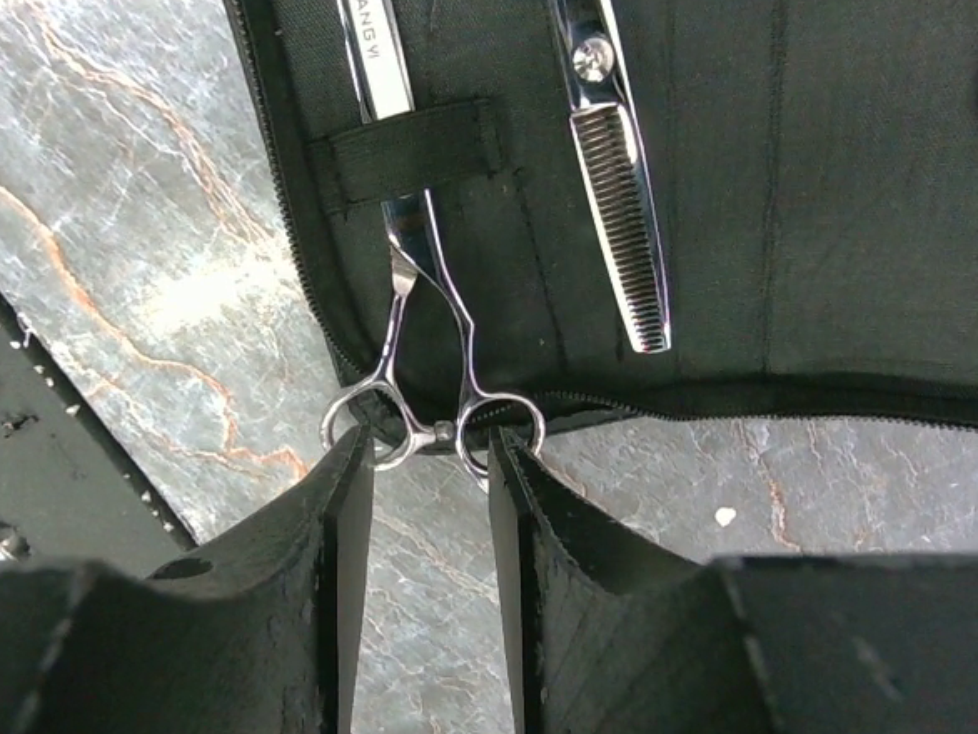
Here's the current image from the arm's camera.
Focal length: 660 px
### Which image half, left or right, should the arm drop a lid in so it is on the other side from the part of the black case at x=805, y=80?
left

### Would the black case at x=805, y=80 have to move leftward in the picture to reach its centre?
yes

